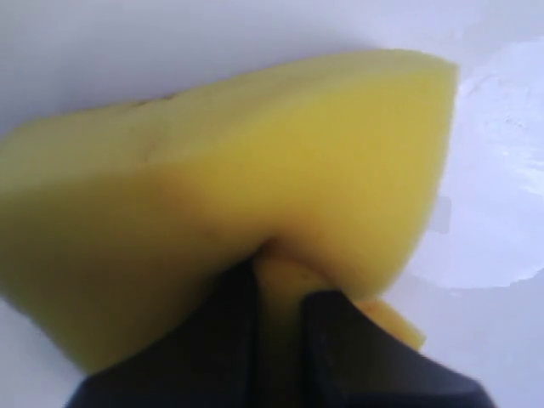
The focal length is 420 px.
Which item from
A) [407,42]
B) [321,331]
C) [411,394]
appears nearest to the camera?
[411,394]

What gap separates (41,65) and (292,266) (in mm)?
96

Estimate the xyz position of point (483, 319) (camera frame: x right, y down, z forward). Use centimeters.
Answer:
(7.4, 4.6, 14.7)

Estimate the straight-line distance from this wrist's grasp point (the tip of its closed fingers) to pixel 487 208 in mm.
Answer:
74

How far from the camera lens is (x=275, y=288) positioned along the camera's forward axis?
9.9cm

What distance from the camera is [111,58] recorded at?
126mm

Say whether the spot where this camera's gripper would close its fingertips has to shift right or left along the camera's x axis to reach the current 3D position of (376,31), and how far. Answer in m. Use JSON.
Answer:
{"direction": "right", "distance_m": 0.029}

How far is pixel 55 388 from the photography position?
0.506 feet

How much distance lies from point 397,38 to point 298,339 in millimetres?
87

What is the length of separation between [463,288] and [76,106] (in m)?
0.139

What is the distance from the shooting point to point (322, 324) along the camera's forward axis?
0.257 ft

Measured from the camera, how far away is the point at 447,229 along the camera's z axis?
0.137 m

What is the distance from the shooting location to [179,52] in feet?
0.408

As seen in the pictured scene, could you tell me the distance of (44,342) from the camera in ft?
0.484

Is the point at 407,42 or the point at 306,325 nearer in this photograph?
the point at 306,325

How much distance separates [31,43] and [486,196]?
146 mm

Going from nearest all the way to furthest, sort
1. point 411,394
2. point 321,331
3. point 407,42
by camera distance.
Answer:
point 411,394 → point 321,331 → point 407,42

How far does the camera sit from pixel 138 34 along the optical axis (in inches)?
4.87

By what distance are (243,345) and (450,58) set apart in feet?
0.326

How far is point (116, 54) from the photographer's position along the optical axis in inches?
4.93

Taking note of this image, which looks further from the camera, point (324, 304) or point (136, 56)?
point (136, 56)

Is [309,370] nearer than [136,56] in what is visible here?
Yes

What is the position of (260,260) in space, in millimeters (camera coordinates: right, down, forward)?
(-3, 19, 106)

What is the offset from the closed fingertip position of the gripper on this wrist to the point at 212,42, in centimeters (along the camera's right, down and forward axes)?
(-1.9, -7.6, 0.3)

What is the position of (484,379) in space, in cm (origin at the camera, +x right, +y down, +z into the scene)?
(7.8, 7.0, 15.5)

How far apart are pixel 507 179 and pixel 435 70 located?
42mm
